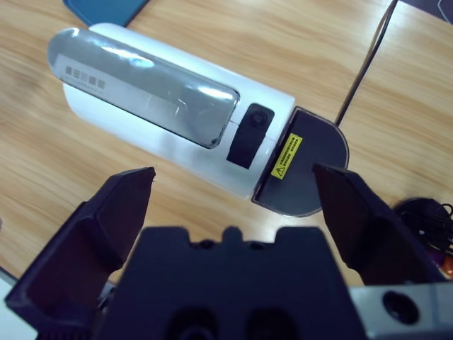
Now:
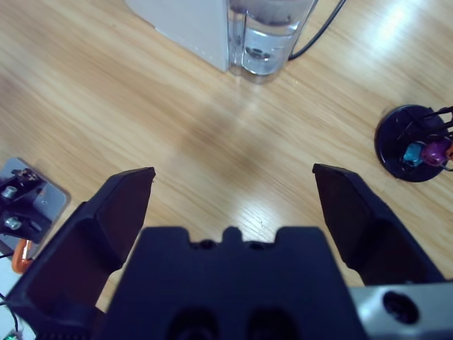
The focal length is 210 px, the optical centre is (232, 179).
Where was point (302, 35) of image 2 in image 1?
hidden
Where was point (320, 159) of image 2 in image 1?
hidden
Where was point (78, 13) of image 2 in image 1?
[124, 156]
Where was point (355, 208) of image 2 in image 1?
on the gripper
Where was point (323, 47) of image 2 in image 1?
hidden
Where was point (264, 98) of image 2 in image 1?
hidden
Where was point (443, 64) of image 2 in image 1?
[443, 153]
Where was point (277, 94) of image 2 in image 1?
hidden
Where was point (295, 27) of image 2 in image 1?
hidden
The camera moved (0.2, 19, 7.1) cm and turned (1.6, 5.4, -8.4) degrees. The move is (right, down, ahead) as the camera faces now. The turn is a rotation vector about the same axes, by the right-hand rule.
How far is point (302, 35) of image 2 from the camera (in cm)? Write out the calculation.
Same point in image 1: hidden, so can't triangulate
Estimated depth: about 30.8 cm
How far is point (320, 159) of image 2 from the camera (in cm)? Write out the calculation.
Same point in image 1: hidden, so can't triangulate
Estimated depth: about 30.1 cm
